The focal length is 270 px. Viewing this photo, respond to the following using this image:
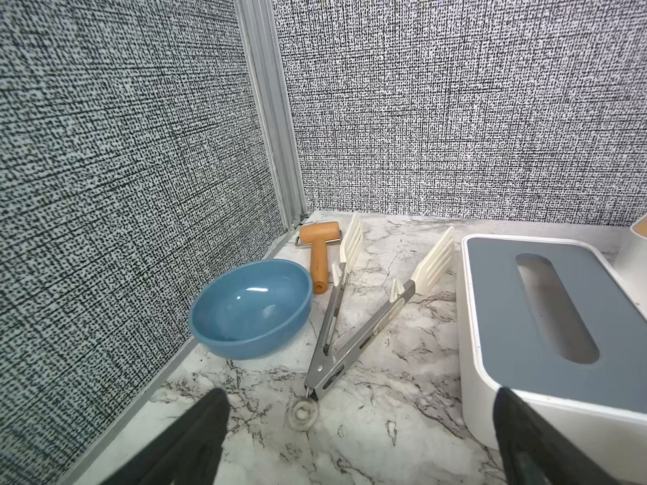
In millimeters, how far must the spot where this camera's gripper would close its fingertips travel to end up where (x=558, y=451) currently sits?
58

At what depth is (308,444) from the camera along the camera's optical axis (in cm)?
19.2

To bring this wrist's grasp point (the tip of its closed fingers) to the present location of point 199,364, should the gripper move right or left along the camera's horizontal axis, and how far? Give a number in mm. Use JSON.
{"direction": "left", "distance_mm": 126}

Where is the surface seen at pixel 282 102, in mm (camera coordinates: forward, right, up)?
(498, -68, 232)

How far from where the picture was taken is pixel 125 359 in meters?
0.310

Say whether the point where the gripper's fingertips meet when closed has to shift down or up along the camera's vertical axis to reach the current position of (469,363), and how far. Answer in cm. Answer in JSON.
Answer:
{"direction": "down", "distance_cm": 2.3}

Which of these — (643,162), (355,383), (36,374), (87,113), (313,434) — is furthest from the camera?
(643,162)

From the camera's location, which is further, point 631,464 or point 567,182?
point 567,182

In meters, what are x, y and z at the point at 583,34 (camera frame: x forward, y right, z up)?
(0.319, 0.339, 0.255)

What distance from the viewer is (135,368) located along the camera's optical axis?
0.316 meters

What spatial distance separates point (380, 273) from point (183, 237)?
10.36 inches

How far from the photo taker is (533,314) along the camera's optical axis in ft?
0.593

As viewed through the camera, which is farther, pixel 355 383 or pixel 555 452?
pixel 355 383

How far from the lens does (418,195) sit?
0.483 m

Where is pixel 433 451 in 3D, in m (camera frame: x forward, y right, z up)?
(0.174, 0.075, -0.133)

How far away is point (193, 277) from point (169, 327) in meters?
0.065

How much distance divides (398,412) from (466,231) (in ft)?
0.946

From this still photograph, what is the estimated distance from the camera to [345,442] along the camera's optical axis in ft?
0.619

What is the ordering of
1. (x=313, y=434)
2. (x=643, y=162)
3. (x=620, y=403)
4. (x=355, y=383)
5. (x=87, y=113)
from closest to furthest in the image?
(x=620, y=403) → (x=313, y=434) → (x=355, y=383) → (x=87, y=113) → (x=643, y=162)

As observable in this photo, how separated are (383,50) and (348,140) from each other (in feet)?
0.449

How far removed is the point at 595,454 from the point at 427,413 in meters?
0.098

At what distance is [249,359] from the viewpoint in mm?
261

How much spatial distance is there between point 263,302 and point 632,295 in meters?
0.331

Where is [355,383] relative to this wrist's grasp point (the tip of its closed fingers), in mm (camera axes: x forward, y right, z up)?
(130, 16, -59)

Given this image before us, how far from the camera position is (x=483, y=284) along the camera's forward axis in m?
0.213

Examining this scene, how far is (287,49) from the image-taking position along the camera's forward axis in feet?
1.489

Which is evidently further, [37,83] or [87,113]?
[87,113]
